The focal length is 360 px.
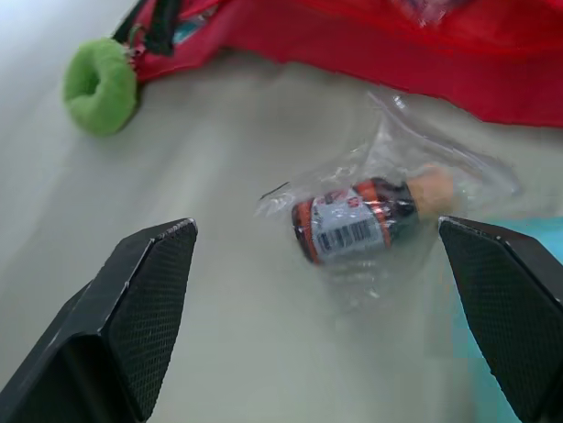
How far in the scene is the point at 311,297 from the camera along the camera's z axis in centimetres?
15.2

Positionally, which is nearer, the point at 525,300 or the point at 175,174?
the point at 525,300

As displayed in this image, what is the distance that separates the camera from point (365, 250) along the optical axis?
152 mm

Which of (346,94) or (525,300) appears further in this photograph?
(346,94)

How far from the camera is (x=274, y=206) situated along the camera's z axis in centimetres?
17.3

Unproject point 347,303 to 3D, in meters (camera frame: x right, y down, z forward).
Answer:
(0.027, 0.037, 0.147)

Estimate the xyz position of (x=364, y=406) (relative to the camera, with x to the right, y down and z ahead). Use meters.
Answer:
(0.030, 0.070, 0.129)

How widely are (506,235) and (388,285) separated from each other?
0.237 feet

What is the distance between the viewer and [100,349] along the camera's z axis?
5.6 centimetres

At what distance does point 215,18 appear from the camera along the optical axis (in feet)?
0.704

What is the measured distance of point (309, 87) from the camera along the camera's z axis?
0.193m

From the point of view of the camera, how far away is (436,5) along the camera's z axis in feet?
0.558

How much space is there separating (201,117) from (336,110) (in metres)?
0.083

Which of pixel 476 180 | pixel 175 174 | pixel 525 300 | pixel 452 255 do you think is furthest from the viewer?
pixel 175 174

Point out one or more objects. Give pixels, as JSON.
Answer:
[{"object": "clear plastic bag", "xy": [355, 220]}]

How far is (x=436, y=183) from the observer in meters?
0.150

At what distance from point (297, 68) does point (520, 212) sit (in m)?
0.133
